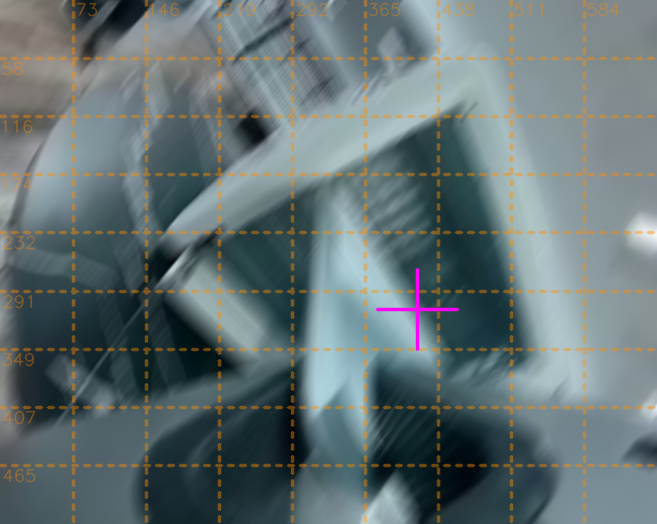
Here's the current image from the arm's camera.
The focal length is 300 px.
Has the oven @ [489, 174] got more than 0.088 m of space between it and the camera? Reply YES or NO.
YES
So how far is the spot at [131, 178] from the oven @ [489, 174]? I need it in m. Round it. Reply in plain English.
Somewhere around 0.3 m.
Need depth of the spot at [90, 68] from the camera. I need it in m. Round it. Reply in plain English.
About 1.0 m from the camera.
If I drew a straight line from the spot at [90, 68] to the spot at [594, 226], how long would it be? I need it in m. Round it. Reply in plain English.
Around 5.0 m, point to point.
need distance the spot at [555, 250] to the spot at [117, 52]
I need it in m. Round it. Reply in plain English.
My estimate is 4.7 m.
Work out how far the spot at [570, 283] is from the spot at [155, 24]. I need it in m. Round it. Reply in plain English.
roughly 5.4 m
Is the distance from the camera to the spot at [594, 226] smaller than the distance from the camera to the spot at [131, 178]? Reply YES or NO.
NO
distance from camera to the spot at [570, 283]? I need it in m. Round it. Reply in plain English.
Roughly 3.4 m.
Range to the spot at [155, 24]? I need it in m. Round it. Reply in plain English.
1.7 m, roughly.
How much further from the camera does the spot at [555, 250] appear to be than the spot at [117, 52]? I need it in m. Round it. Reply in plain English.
2.1 m behind.
